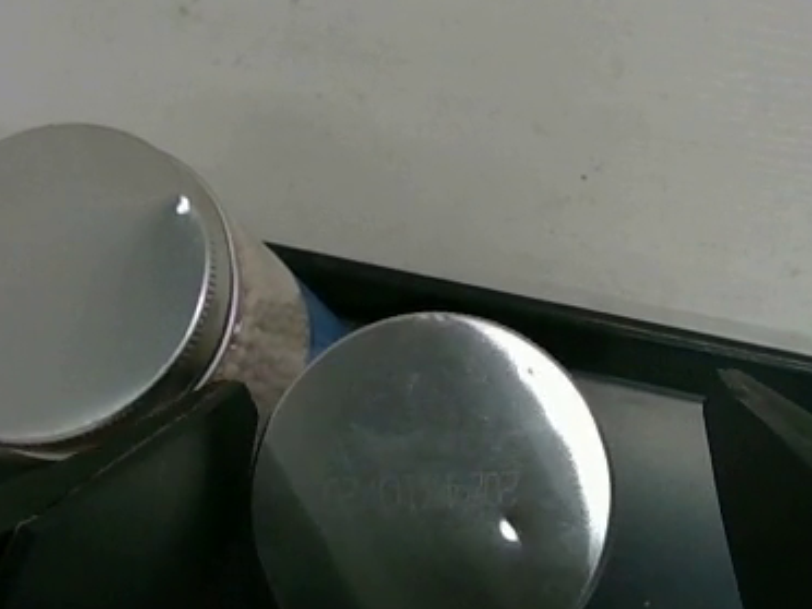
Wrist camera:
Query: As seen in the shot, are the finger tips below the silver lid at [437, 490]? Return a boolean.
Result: False
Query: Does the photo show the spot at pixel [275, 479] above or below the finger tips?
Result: Below
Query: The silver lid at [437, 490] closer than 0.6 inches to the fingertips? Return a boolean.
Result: False
